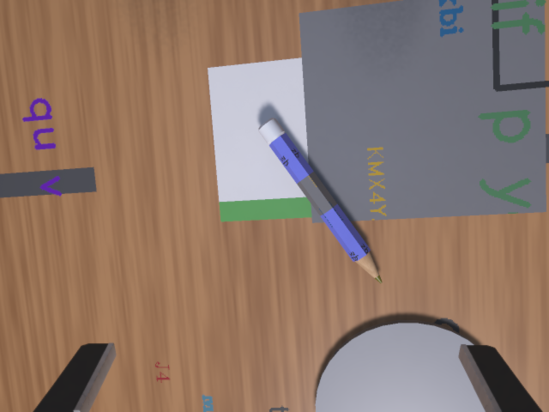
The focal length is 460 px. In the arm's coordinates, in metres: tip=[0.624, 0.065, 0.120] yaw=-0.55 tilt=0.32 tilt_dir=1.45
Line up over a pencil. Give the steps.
Pencil: at (318, 196)
Spot straight below the gripper: (316, 253)
Error right in the picture: about 0.001 m
Error up in the picture: about 0.030 m
Picture right, in the arm's axes = (cos(yaw), sin(yaw)) = (cos(-0.55), sin(-0.55)) = (0.853, -0.523)
Picture up, in the arm's axes = (-sin(yaw), cos(yaw)) = (0.523, 0.853)
Move = error right * picture right + error up * picture up = 0.001 * (0.853, -0.523) + 0.030 * (0.523, 0.853) = (0.017, 0.025) m
Goal = tip + move = (0.624, 0.065) + (0.017, 0.025) = (0.641, 0.090) m
Length of the move = sqrt(0.017^2 + 0.025^2) = 0.030 m
Lined up to begin with (within 0.02 m)? 0.030 >= 0.02, so no
